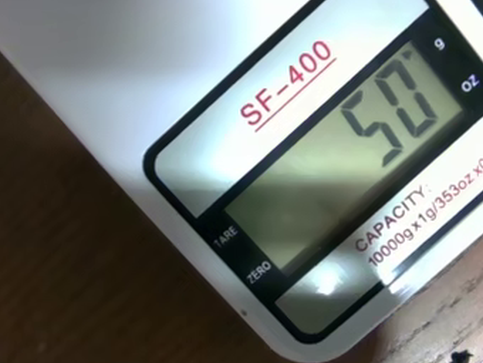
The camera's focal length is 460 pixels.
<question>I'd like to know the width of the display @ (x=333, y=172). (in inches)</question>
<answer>0.8 inches</answer>
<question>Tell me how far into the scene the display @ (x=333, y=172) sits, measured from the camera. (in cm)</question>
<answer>9.8 centimetres</answer>
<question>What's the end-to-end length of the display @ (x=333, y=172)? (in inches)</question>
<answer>2.0 inches</answer>
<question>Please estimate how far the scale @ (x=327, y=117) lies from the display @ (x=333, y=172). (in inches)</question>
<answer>0.5 inches</answer>
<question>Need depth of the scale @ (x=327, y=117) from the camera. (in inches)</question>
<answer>3.8 inches</answer>
